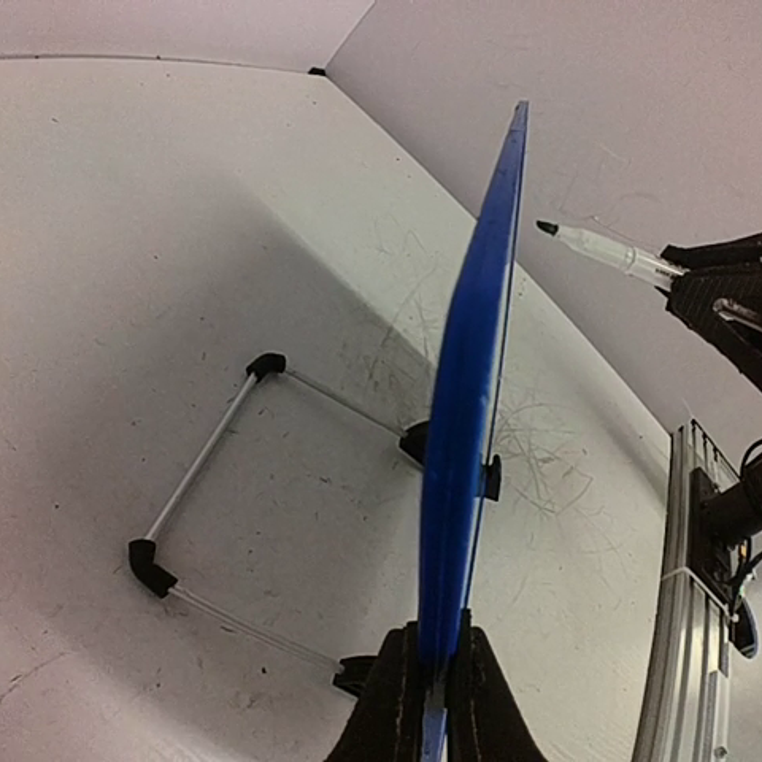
Input: How far left/right, up/down and in/out from the fingertips is the marker?
Output: Approximately 7.0 cm right, 4.4 cm up and 11.5 cm forward.
